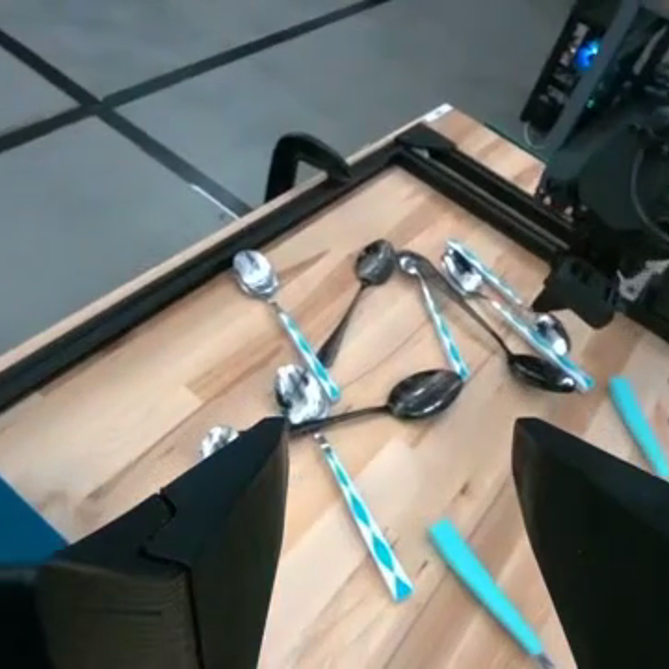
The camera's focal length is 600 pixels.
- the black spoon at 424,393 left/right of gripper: right
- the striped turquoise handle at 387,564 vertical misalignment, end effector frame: 24.6 centimetres down
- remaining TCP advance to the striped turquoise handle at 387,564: 25.8 centimetres
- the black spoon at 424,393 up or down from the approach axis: down
